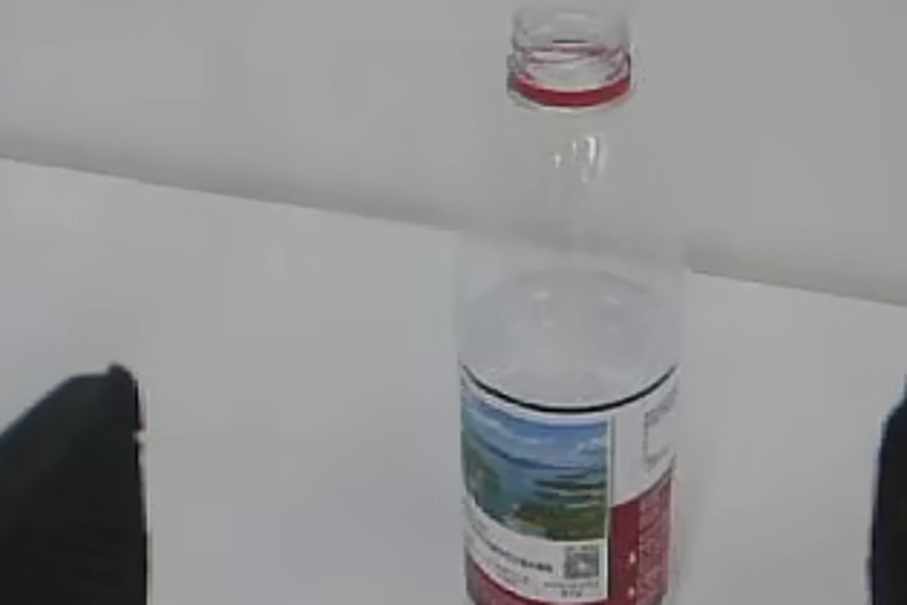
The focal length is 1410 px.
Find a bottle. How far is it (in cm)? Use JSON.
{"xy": [574, 275], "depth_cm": 36.4}
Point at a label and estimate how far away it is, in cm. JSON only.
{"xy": [568, 499], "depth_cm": 38.4}
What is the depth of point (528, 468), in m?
0.382
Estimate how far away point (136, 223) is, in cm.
68.0
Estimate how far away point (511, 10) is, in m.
0.623
